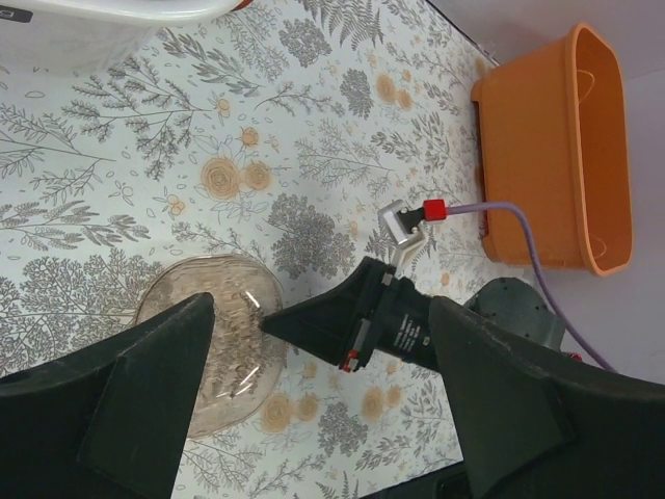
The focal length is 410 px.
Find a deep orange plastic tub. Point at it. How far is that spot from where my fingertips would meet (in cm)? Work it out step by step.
Where the fingertips would meet: at (320, 302), depth ≈ 14.9 cm
Deep orange plastic tub: at (550, 155), depth ≈ 59.3 cm
Ahead = object depth − fingertip depth = 59.3 − 14.9 = 44.4 cm
Right of the fingertips ≈ 33.3 cm
Down from the fingertips ≈ -16.2 cm
Distance = √(ahead² + right² + down²) = √(44.4² + 33.3² + (-16.2)²) = 57.8 cm
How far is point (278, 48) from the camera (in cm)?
43.1
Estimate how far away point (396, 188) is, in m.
0.554
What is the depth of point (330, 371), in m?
0.463
